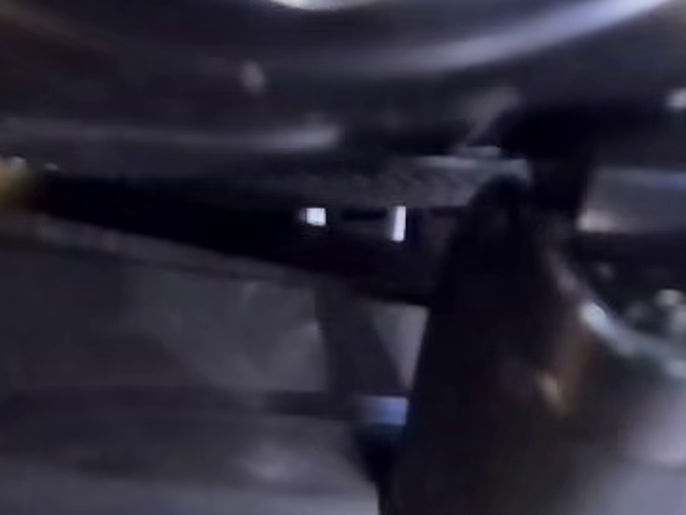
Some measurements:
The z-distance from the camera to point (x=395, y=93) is 0.051 meters.
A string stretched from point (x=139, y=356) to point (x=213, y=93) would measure 0.046 meters.
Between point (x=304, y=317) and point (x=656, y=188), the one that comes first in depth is point (x=656, y=188).
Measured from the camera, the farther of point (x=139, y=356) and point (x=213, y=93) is point (x=139, y=356).
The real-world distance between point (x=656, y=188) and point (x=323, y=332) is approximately 0.046 meters.
